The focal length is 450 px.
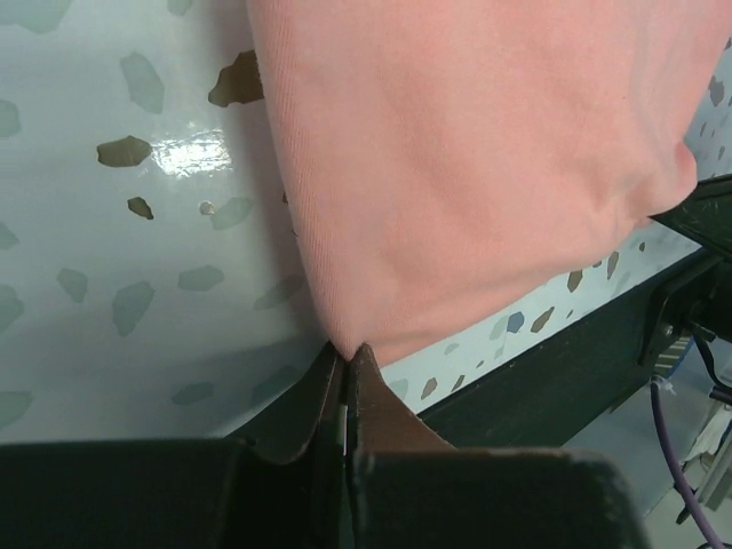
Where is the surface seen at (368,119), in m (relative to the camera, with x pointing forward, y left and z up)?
(0.115, 0.001, 0.041)

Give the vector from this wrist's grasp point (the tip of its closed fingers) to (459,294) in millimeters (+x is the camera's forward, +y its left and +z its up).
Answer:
(9, -38, 19)

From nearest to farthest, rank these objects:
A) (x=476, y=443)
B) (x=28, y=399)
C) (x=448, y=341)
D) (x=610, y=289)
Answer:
(x=28, y=399), (x=448, y=341), (x=476, y=443), (x=610, y=289)

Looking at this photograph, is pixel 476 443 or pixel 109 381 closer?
pixel 109 381

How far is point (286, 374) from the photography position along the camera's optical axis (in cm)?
14.4

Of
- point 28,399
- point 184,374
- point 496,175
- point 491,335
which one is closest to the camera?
point 28,399

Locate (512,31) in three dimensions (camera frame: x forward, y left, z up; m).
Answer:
(0.131, -0.041, 0.073)

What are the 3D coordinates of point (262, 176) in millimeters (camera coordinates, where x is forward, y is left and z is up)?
(112, 28, 26)

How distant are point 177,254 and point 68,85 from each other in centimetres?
4.1

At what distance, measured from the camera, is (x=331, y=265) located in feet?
0.398

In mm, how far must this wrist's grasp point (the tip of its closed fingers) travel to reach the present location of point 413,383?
53

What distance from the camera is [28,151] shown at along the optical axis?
8.3cm

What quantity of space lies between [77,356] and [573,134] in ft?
0.551

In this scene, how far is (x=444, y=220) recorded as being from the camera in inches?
5.53

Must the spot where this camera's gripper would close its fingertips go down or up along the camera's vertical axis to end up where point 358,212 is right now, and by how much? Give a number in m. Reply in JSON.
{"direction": "up", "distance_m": 0.043}

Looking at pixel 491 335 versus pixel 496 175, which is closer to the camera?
pixel 496 175

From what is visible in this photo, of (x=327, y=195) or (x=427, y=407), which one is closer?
(x=327, y=195)

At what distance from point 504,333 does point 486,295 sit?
6.1 centimetres

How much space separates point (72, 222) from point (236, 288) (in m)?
0.041

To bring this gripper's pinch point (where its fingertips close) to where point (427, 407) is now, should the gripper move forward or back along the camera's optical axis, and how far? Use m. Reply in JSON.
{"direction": "forward", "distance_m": 0.057}

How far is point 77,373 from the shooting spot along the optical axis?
0.342 ft

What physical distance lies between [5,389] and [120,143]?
60 millimetres

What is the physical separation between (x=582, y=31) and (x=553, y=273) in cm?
9.0

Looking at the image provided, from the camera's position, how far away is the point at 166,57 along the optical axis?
90mm

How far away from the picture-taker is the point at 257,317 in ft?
0.423

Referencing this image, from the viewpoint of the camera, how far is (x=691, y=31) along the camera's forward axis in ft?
0.613

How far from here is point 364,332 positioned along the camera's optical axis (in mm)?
136
